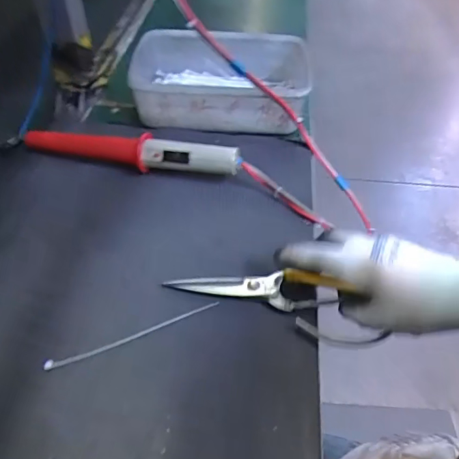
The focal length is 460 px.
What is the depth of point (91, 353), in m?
0.380
